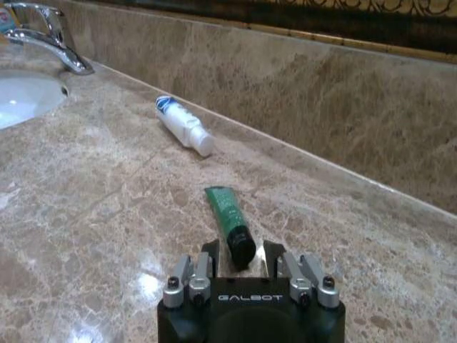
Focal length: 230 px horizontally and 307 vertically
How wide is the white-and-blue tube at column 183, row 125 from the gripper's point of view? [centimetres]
about 4.4 cm
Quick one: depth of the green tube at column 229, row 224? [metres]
about 0.221 m
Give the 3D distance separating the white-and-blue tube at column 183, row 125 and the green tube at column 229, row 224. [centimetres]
about 17.8 cm
